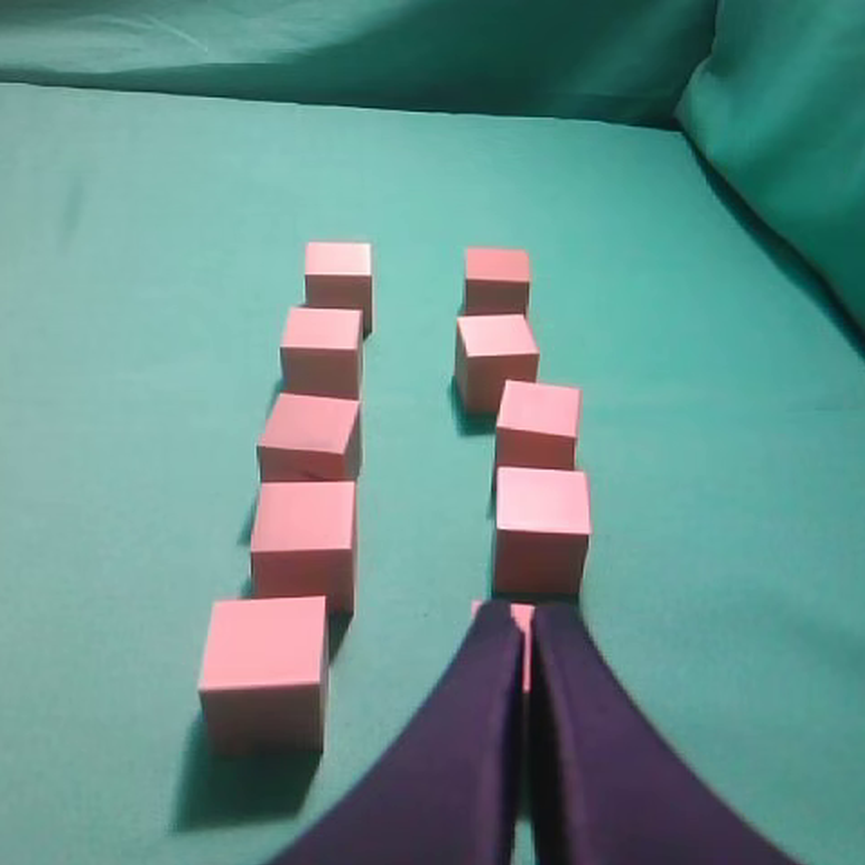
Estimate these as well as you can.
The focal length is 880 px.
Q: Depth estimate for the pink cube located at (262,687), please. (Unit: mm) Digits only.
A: 221
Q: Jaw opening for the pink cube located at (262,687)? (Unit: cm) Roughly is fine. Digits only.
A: 3
